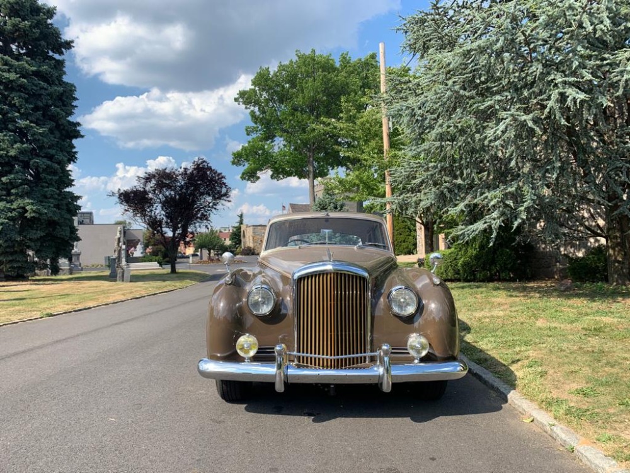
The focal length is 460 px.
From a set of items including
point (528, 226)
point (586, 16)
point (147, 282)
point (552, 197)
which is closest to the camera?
point (586, 16)

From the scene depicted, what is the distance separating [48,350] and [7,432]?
3625 mm

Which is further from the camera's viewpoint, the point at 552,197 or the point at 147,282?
the point at 147,282

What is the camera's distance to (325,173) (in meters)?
37.6

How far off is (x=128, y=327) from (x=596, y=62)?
9.49 metres

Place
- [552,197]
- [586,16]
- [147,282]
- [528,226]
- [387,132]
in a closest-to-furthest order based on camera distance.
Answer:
[586,16] < [552,197] < [528,226] < [387,132] < [147,282]

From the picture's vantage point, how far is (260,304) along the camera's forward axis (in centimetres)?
403

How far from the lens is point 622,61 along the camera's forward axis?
7.48m

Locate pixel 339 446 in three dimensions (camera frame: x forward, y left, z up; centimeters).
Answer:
(338, -18, -153)

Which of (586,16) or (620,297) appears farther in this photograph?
(620,297)

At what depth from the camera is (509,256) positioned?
1409 centimetres

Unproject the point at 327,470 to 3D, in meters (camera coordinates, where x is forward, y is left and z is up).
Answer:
(3.02, -0.08, -1.52)

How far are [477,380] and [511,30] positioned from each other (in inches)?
230

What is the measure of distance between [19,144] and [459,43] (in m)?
20.0

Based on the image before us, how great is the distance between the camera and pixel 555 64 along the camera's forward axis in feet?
25.4

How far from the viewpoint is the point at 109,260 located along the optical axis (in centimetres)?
2548

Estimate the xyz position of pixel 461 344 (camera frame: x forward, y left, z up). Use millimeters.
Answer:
(6316, -2001, -1467)

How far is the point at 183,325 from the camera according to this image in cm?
894

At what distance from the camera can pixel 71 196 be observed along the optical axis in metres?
22.9

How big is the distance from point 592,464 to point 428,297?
1690 mm

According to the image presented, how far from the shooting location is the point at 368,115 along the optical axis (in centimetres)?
1922

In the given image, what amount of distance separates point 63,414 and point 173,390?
1.04 metres

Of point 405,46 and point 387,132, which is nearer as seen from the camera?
point 405,46
